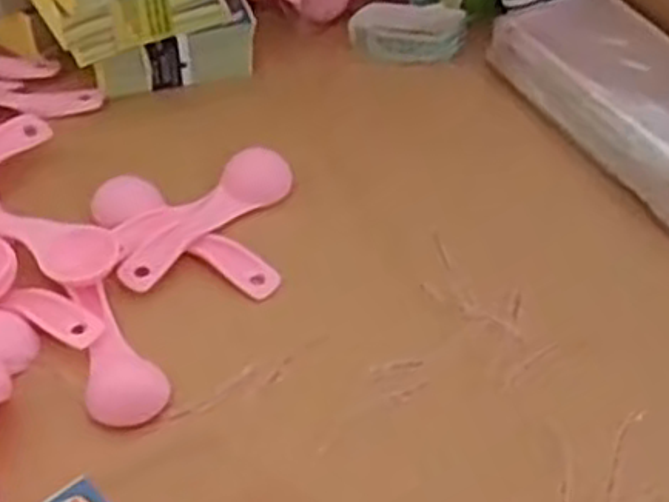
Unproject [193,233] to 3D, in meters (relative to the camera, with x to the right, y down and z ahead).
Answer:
(-0.071, -0.009, 0.509)

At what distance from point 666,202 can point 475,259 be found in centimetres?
10.5

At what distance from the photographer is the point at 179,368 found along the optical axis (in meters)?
0.458

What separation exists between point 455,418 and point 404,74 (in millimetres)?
259

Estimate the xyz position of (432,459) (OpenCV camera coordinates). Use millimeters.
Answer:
(42, 90, 422)

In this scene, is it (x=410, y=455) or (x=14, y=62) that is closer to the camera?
(x=410, y=455)

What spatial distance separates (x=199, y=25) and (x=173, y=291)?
190 millimetres

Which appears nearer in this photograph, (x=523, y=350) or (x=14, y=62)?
(x=523, y=350)

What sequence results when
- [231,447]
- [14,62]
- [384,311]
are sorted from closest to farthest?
[231,447]
[384,311]
[14,62]

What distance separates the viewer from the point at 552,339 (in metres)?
0.466

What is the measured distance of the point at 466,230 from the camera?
1.717ft

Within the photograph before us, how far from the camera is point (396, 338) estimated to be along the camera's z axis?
1.524 feet

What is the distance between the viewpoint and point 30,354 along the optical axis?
46.0cm

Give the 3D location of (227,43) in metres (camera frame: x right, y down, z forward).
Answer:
(-0.065, -0.127, 0.618)

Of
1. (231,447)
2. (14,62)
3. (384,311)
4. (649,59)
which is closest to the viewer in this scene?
(231,447)

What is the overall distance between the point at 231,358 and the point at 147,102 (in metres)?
0.211

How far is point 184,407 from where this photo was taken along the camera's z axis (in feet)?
1.449

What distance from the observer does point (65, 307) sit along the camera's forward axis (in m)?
0.473

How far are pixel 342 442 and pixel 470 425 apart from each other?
57 millimetres

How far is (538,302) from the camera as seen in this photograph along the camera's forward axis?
1.589 ft

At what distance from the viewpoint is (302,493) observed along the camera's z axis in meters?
0.411

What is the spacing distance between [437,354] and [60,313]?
6.95 inches
